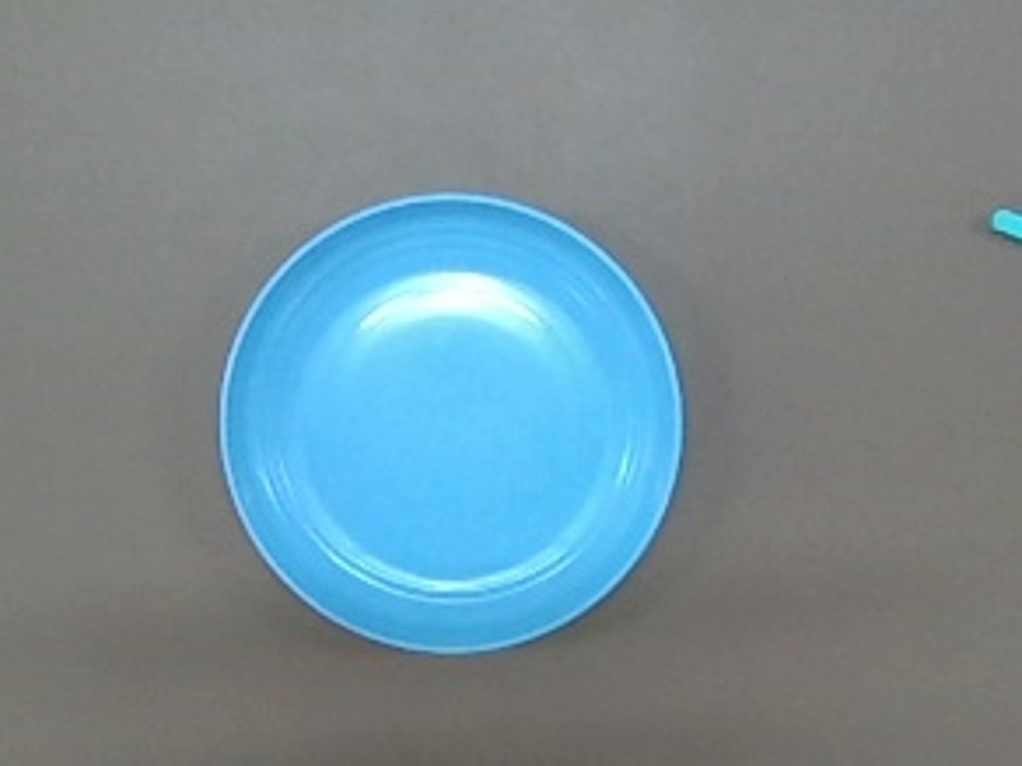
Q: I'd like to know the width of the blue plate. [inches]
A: 7.8 inches
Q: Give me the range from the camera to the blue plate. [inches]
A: 23.5 inches
